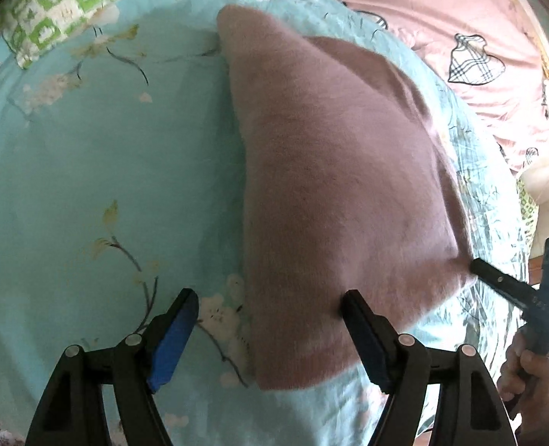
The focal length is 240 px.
Looking at the spot at pixel column 276, row 245 and the spot at pixel column 119, row 175, the one further back is the spot at pixel column 119, row 175.
Looking at the spot at pixel column 97, row 267 and the spot at pixel column 190, row 166, the one further back is the spot at pixel column 190, row 166.
Looking at the spot at pixel column 264, row 92 and the spot at pixel column 433, row 273, the one further back is the spot at pixel column 433, row 273.
In this image, the depth of the spot at pixel column 156, row 98 is roughly 162 millimetres.
A straight line from the spot at pixel column 264, row 92 to the spot at pixel column 119, row 175 would be 112 millimetres long.
